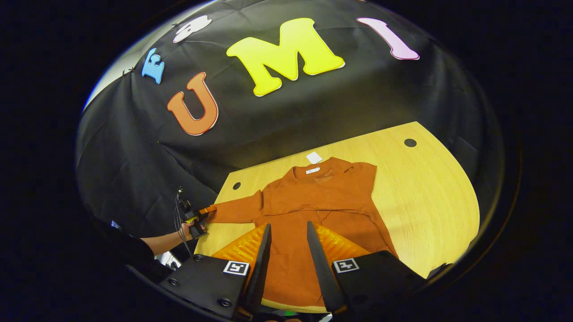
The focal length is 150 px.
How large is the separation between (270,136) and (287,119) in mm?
121

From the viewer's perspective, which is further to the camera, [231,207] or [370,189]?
[231,207]

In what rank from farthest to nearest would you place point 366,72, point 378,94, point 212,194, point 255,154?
1. point 212,194
2. point 255,154
3. point 378,94
4. point 366,72

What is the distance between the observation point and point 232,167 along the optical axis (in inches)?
30.99

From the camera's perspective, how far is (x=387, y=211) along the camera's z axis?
305 millimetres

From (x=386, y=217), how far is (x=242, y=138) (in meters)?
0.652

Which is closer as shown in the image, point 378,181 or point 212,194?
point 378,181

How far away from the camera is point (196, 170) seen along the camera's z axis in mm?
793

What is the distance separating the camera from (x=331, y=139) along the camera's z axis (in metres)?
0.608

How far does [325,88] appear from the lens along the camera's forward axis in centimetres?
43.9

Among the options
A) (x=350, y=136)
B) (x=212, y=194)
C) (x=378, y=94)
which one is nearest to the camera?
(x=378, y=94)

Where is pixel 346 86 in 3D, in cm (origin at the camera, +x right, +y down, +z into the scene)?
(21.6, -32.5, 41.8)

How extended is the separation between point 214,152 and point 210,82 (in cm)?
41.0

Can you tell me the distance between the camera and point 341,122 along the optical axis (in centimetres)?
53.9

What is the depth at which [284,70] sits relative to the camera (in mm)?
409

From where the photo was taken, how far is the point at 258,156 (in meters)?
0.718

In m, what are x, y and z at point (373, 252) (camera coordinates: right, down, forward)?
(0.211, 0.243, 0.240)

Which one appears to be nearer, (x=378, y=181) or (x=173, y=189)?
(x=378, y=181)

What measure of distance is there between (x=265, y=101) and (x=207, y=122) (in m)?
0.297

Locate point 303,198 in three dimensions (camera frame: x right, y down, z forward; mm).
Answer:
(52, 125, 456)

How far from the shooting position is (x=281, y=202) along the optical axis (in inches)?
18.74

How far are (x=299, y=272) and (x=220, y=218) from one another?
17.40 inches

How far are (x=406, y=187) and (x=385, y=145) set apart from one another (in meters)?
0.236
